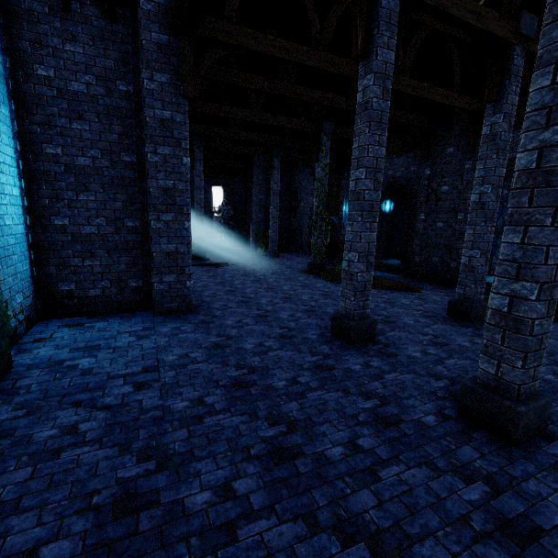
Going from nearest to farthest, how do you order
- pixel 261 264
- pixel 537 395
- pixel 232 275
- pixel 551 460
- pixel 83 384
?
pixel 551 460
pixel 537 395
pixel 83 384
pixel 232 275
pixel 261 264

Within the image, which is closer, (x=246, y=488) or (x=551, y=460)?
(x=246, y=488)

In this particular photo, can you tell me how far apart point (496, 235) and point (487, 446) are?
10.1m

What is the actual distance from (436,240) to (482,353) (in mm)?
10338

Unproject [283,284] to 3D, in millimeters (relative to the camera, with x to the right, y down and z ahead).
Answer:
(164, 204, 11994)

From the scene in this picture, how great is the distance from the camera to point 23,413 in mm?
3744

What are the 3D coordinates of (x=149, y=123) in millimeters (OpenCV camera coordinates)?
(-2979, -3566, 6710)

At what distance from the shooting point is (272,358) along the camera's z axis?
5492mm

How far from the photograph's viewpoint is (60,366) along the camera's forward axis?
498 cm

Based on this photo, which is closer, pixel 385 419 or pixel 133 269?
pixel 385 419

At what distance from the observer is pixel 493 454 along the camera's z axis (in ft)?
11.0

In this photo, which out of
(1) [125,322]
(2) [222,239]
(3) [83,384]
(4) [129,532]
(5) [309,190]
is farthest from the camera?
(2) [222,239]

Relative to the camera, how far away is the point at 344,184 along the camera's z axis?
60.2ft

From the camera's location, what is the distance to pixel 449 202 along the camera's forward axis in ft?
40.2

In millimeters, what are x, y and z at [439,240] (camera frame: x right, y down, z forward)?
(6922, -1650, 12749)

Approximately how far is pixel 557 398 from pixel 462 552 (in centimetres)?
356

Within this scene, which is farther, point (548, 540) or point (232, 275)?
point (232, 275)

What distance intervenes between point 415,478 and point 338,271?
12.1m

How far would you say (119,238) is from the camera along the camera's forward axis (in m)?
7.34

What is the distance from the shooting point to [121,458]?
3107mm

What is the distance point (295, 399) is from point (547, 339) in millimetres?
3214

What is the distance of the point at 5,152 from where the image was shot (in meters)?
5.70

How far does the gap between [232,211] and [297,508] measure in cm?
2305
